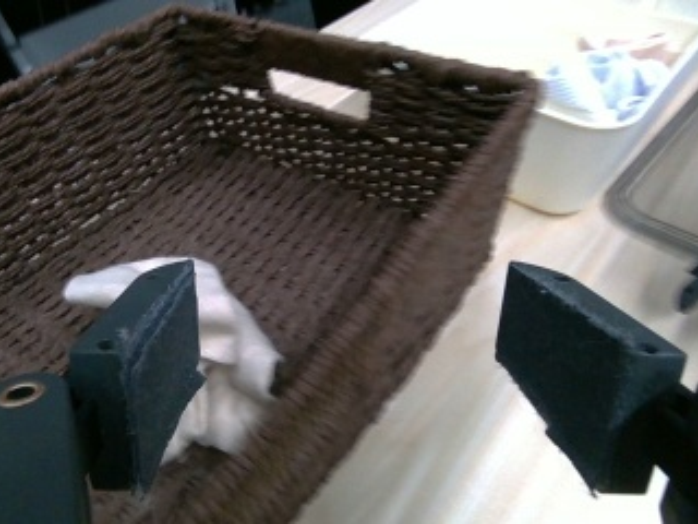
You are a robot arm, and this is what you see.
> How far back from the lens is the spot at [463, 389]?
a: 2.7 in b: 5.2 in c: 10.1 in d: 19.6 in
c
> What's the depth of the spot at [59, 81] in this frame?
a: 26.4 in b: 17.1 in c: 7.1 in d: 11.0 in
d
> Less than 7 in between the lens and the spot at [114, 132]?
a: Yes b: No
b
> Does the spot at [142, 252] or the spot at [367, 25] sit farther from the camera?
a: the spot at [367, 25] b: the spot at [142, 252]
a
> So how far away from us is the spot at [88, 319] in this picture?
a: 3.4 in b: 6.2 in c: 11.4 in
c
